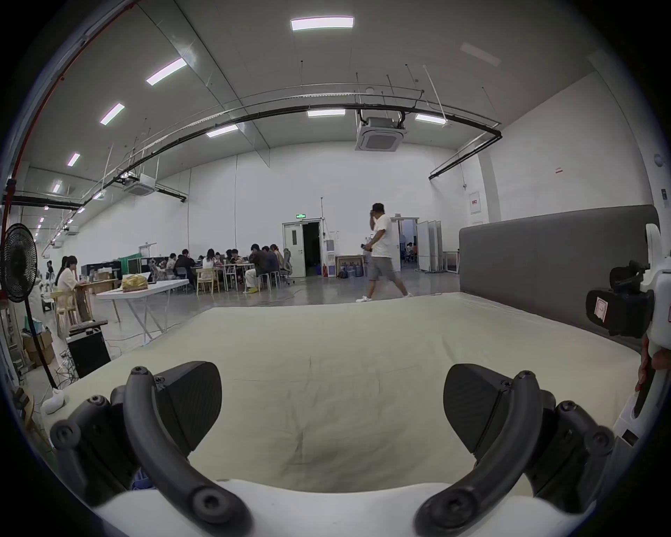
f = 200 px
From the camera's point of view, is pixel <364, 171> more than 3.1 m away? Answer: yes
Pixel <308, 341> and pixel <309, 207>: which one is nearer to the camera? Answer: The closer one is pixel <308, 341>.
Out of pixel <383, 392> and pixel <285, 280>, which one is the farther away? Answer: Pixel <285, 280>, I'd say.
Which object lies further away from the lens, pixel <293, 262> or pixel <338, 362>? Answer: I'd go with pixel <293, 262>.
Please determine how far apart pixel <364, 171> and pixel <293, 262> are. Give it in m. Roughly is fine. Answer: Around 4.5 m.
